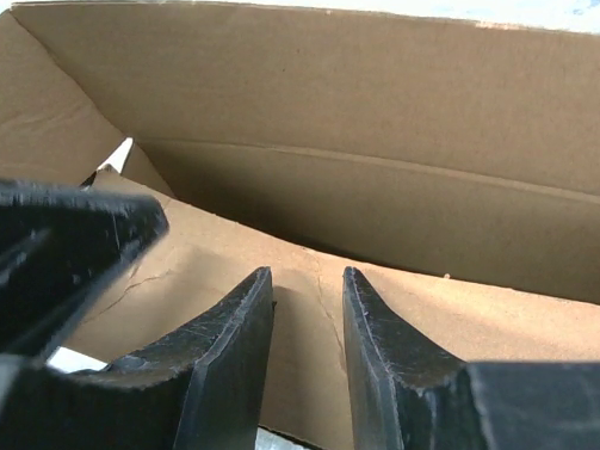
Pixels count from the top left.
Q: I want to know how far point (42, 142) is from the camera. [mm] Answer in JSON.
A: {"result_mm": 149}
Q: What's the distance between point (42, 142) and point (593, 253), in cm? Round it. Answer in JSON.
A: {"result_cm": 19}
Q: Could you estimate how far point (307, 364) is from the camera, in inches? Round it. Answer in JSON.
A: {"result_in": 6}
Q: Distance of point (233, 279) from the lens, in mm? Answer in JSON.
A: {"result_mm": 156}
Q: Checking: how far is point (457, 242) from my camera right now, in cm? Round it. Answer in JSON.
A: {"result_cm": 19}
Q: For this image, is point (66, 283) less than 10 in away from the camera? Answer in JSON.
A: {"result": true}
